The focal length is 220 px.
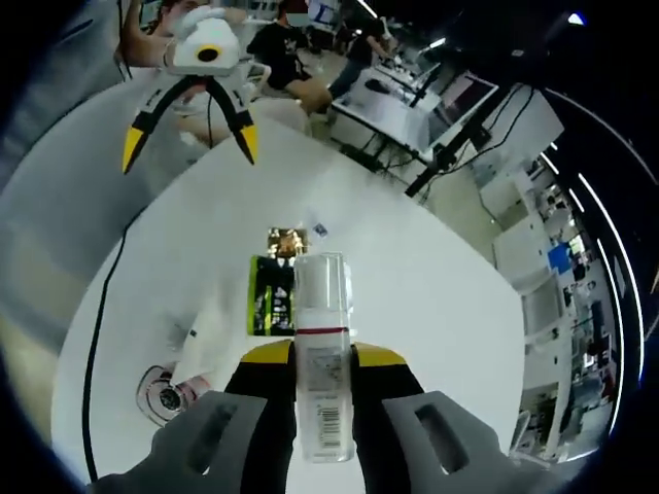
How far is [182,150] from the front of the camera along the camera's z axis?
1.041 feet

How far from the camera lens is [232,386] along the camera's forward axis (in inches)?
2.57

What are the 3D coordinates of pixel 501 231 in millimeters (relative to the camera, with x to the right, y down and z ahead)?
(2808, -279, 2646)

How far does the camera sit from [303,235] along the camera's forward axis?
0.367 m

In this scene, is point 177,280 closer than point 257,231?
Yes

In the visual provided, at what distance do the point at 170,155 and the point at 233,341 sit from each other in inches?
13.19

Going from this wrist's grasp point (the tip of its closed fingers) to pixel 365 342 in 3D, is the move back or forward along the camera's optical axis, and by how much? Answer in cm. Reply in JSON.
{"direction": "forward", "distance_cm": 19.1}

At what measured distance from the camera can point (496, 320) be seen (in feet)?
1.614

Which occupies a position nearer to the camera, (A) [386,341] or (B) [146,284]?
(B) [146,284]

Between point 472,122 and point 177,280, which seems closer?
point 177,280

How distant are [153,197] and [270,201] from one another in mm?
220

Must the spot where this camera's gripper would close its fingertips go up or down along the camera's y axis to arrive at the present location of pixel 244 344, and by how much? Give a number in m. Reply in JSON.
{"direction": "down", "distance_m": 0.070}

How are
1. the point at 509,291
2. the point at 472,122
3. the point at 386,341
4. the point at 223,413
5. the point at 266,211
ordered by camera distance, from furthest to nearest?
the point at 509,291 > the point at 472,122 > the point at 266,211 > the point at 386,341 > the point at 223,413

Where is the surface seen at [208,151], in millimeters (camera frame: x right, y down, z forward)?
(-247, -204, 382)

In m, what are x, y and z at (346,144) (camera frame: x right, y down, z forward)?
(0.195, -0.980, 1.892)

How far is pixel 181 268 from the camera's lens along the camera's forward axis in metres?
0.262

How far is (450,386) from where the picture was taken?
0.332m

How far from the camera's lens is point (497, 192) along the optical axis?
2476 mm

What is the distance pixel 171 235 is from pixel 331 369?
12.16 inches

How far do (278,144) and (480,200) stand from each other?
3.597m

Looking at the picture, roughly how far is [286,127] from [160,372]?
1.935ft

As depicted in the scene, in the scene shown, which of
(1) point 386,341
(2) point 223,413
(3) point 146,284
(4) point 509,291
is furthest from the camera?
(4) point 509,291

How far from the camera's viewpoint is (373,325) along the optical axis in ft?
1.108

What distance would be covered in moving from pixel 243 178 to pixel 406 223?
1.223 ft

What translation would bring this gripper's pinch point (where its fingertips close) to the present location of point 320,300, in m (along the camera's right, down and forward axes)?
(-0.014, -0.029, -0.019)

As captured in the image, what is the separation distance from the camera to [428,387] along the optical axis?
316mm

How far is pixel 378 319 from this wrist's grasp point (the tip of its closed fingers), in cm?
24.1
